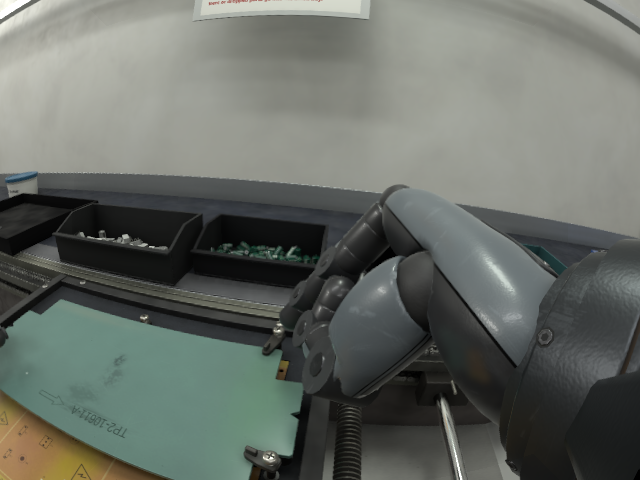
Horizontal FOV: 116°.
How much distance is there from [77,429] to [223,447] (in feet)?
0.275

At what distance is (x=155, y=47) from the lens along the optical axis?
57.4 centimetres

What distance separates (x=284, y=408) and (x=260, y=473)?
0.132 ft

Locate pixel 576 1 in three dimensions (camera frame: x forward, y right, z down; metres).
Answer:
(0.425, 0.624, -0.580)

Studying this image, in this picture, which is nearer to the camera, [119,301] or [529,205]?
[119,301]

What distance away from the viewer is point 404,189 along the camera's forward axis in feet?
0.414

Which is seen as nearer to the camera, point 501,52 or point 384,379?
point 384,379

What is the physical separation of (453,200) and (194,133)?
1.942 feet

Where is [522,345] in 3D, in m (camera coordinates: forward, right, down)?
(0.051, 0.040, 0.021)

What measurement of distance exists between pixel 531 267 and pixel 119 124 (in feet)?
2.809

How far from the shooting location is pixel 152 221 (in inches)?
13.29

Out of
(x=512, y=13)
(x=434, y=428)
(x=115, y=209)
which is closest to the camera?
(x=434, y=428)

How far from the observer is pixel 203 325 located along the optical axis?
0.797 ft

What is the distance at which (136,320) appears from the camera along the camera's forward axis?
0.233m

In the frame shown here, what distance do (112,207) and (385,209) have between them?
0.359 meters

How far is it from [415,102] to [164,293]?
567mm

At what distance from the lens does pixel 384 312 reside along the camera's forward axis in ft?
0.279

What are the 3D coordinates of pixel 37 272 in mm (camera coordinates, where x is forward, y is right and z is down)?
(279, -349, 40)

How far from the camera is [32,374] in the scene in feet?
0.437

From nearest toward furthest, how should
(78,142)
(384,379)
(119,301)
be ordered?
1. (384,379)
2. (119,301)
3. (78,142)

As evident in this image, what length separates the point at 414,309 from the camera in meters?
0.082

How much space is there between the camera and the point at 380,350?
0.285 ft
